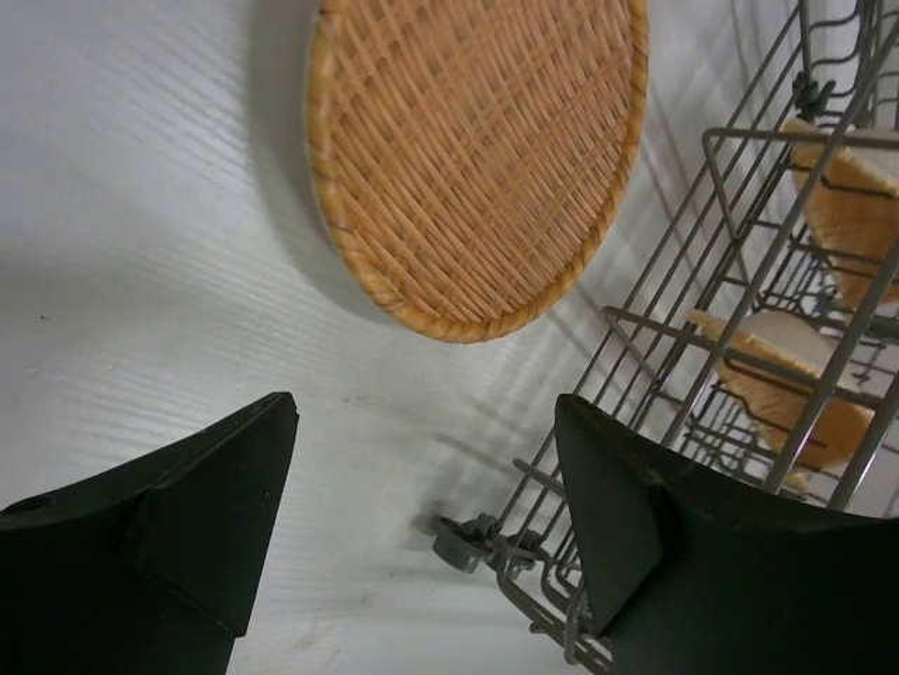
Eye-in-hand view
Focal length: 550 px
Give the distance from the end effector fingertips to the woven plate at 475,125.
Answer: 4.6 inches
